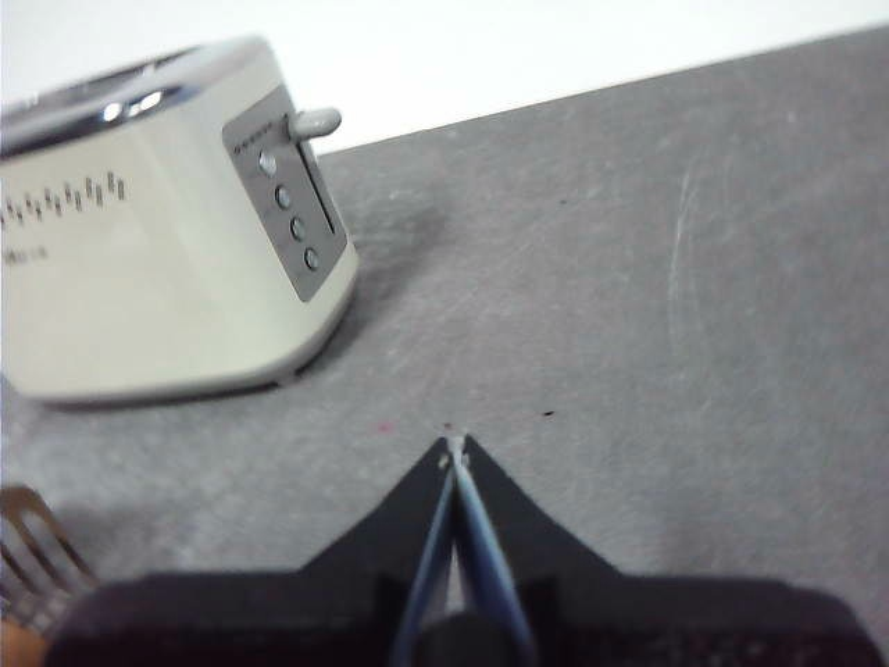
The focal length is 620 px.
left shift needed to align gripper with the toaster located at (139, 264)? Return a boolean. true
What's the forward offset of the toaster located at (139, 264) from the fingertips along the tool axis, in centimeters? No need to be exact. 22 centimeters
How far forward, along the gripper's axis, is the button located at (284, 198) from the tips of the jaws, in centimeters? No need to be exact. 26 centimeters
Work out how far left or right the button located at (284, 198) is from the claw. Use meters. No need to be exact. left by 0.10 meters
